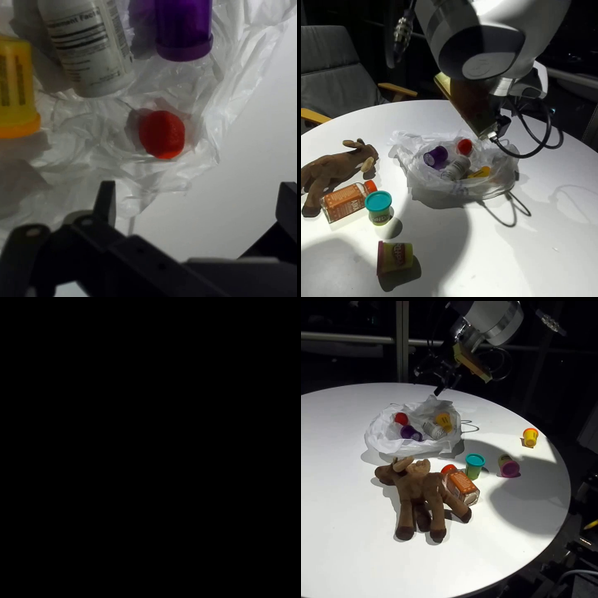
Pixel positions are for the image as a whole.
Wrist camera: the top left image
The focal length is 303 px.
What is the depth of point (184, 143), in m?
0.29
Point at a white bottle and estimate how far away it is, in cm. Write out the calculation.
Location: (90, 50)
Edge pixels: (56, 52), (123, 31)
Span in pixels = sqrt((123 - 56)**2 + (52 - 31)**2) = 70 px
Actual span ~ 4.4 cm
Distance from the camera = focal length * actual span / span in pixels = 303 * 4.4 / 70 = 19.0 cm
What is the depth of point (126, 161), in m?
0.28
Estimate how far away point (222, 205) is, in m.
0.48
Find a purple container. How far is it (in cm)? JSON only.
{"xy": [183, 28], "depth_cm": 22.5}
